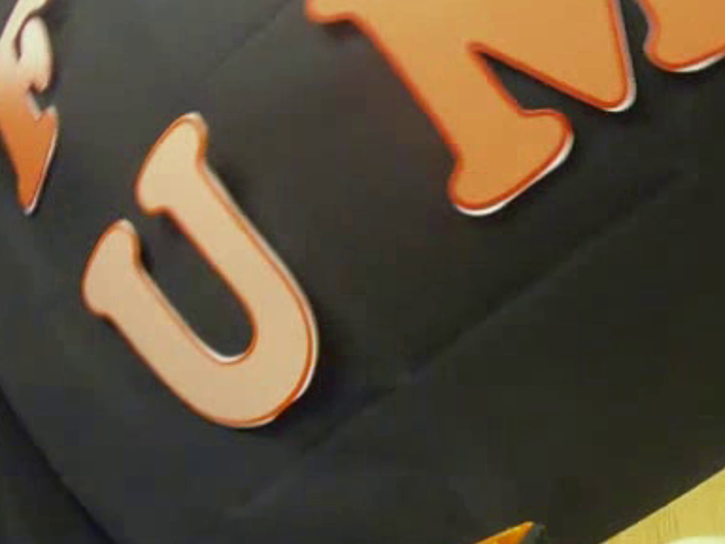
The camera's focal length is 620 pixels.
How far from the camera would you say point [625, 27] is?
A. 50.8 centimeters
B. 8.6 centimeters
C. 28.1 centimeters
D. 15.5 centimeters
A. 50.8 centimeters
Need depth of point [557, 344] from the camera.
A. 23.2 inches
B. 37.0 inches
A. 23.2 inches
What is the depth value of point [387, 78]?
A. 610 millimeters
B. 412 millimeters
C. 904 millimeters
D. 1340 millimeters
A. 610 millimeters
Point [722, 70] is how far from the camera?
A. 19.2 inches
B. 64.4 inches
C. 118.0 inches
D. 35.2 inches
A. 19.2 inches
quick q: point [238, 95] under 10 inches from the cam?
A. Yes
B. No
B. No
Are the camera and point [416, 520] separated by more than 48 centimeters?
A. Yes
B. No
A. Yes
